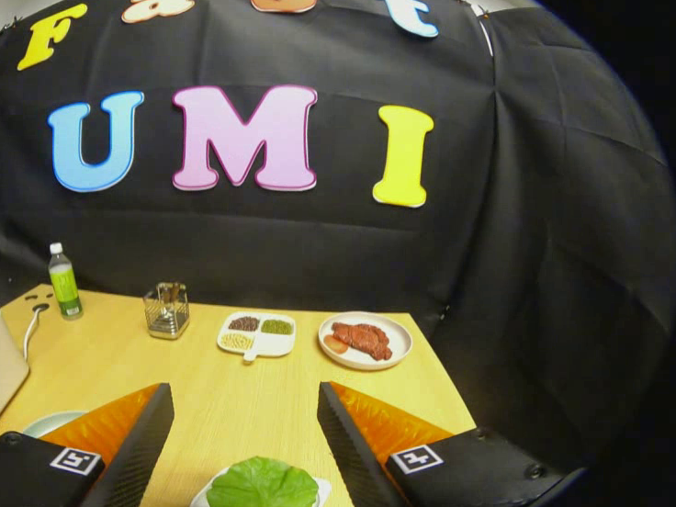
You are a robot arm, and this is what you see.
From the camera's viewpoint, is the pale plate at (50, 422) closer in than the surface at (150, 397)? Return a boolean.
false
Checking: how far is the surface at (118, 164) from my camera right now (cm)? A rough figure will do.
The surface at (118, 164) sits about 61 cm away.
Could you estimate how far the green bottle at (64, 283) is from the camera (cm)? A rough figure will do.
48 cm.
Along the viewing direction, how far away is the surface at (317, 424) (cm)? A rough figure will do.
Maybe 38 cm.
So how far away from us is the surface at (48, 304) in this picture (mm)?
About 541 mm.
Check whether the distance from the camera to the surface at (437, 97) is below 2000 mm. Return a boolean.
true
